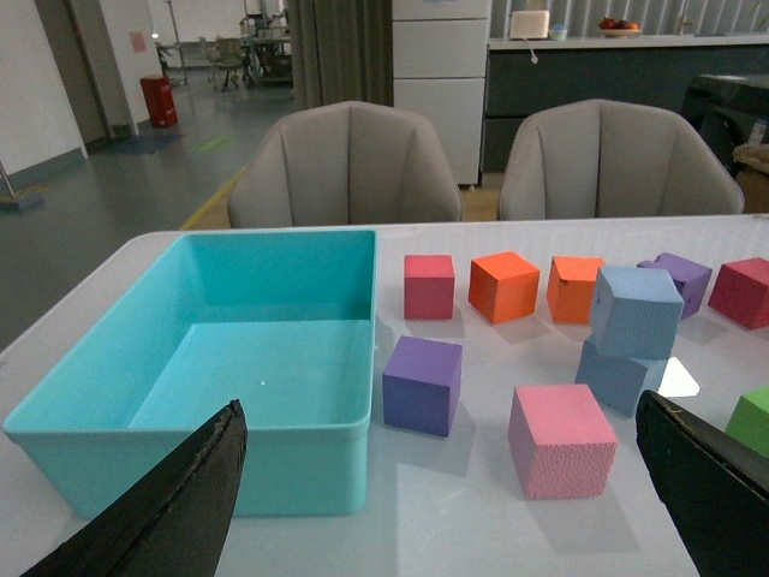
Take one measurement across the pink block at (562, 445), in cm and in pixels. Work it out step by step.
Real size ≈ 8.5 cm
Edges: (562, 385), (562, 498)
Apparent size = 498 - 385 = 113 px
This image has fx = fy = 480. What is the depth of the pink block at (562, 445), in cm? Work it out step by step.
Distance from the camera = focal length × real size / apparent size = 480 × 8.5 / 113 = 36.1 cm
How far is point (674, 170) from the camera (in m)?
0.990
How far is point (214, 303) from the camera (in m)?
0.610
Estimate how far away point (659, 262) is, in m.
0.571
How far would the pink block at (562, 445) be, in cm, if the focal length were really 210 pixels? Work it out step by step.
Distance from the camera = focal length × real size / apparent size = 210 × 8.5 / 113 = 15.8 cm
